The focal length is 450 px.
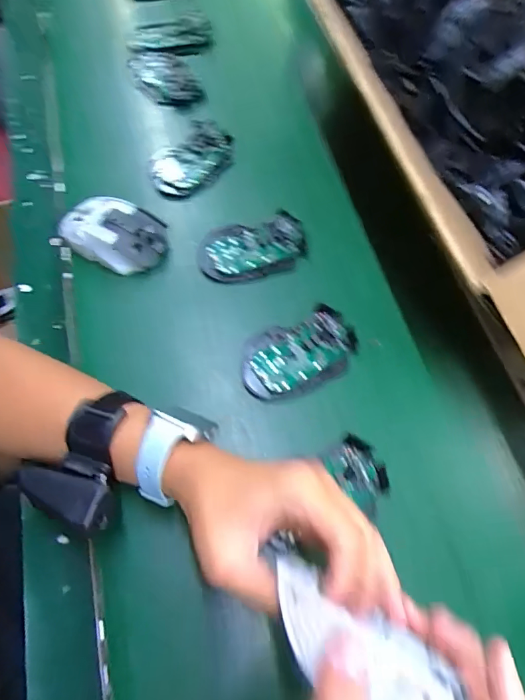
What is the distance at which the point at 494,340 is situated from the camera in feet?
1.358

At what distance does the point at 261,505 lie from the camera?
0.266 metres

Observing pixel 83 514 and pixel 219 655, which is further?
pixel 219 655

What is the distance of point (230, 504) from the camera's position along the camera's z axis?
0.890 feet

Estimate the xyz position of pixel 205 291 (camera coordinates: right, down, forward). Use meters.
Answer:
(-0.060, -0.060, 0.476)

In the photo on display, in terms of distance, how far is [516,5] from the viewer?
51.4 centimetres

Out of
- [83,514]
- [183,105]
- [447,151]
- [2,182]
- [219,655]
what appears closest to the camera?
[83,514]

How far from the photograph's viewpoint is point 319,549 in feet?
0.791

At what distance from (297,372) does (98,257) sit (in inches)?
9.33

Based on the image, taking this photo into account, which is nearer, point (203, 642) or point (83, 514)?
point (83, 514)

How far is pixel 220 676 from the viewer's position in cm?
33.2

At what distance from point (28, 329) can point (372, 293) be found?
346 millimetres

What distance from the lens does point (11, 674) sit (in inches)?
17.04

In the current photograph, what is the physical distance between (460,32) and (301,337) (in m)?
0.417

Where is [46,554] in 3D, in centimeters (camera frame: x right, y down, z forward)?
(-16.9, 16.1, 34.4)

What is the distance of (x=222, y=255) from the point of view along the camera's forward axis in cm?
47.6

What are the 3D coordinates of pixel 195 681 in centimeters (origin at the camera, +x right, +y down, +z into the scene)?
(-5.2, 25.4, 32.9)

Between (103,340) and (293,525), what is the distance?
32.6cm

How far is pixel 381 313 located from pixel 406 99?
0.702 feet

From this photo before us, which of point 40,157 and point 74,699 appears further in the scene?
point 40,157

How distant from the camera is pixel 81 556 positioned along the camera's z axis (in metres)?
0.344

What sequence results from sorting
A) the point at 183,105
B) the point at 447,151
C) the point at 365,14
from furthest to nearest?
the point at 183,105, the point at 365,14, the point at 447,151

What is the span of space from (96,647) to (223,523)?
6.72 inches
